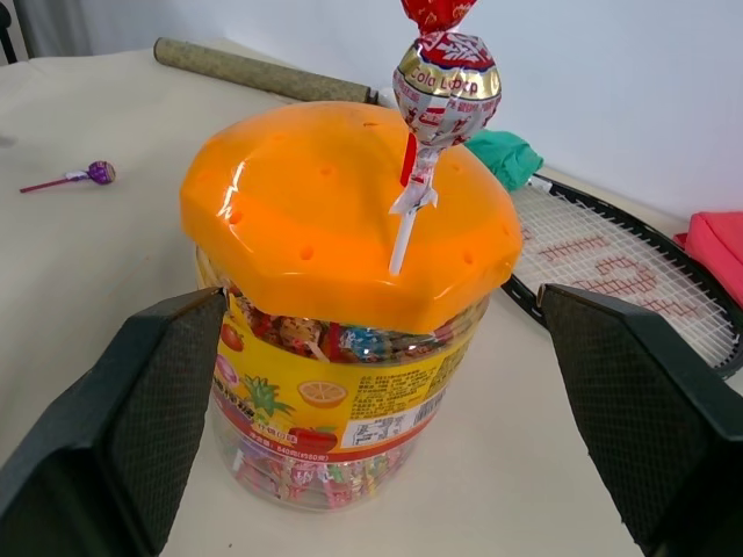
[request] is the orange holed lid at [338, 209] thinner than 3 inches across
(Y/N)
[reply] N
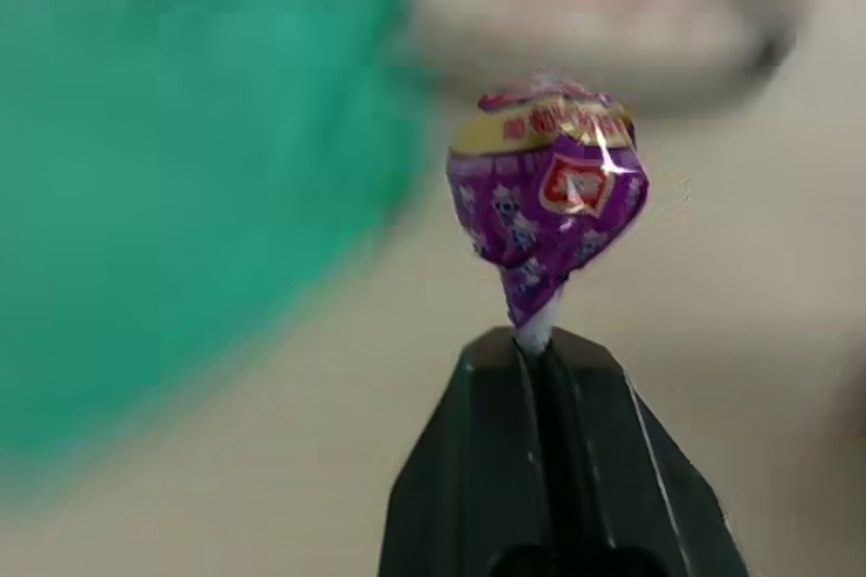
[request] is the purple lollipop at [548, 198] thinner than 2 inches across
(Y/N)
[reply] Y
